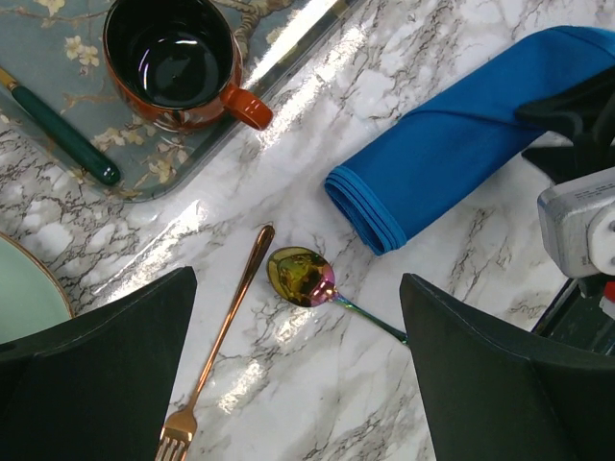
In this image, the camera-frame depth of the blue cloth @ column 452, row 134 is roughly 29 centimetres.
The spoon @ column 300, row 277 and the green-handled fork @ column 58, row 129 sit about 19 centimetres from each other.
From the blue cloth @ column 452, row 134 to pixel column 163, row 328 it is 26 centimetres.
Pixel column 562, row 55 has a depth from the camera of 30 centimetres.
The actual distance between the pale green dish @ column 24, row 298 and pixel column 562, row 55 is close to 44 centimetres.
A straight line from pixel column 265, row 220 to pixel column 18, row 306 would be 18 centimetres long.
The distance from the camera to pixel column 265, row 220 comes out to 29 centimetres.
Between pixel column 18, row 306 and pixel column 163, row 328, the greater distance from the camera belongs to pixel column 18, row 306.
